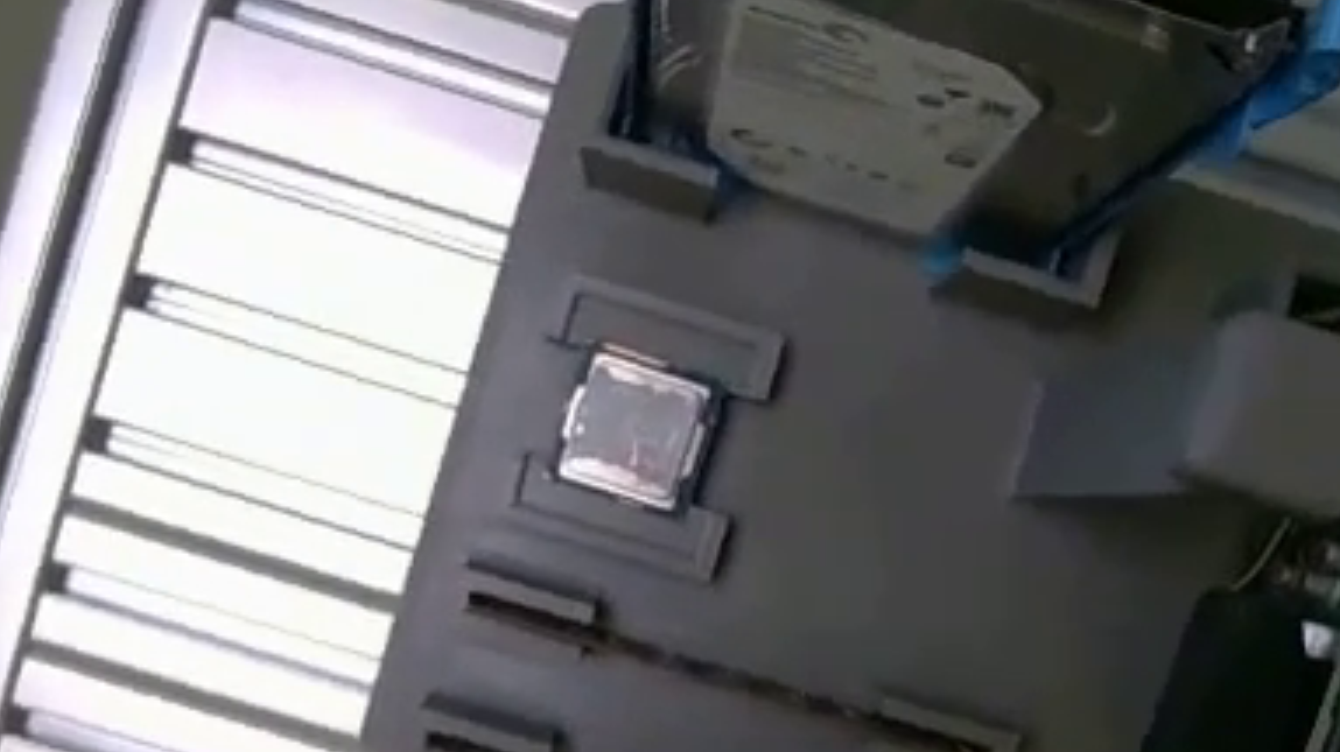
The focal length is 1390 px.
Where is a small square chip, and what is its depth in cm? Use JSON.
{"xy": [642, 417], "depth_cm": 34.5}
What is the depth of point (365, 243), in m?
0.36
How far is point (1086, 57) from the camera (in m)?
0.22
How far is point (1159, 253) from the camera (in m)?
0.36
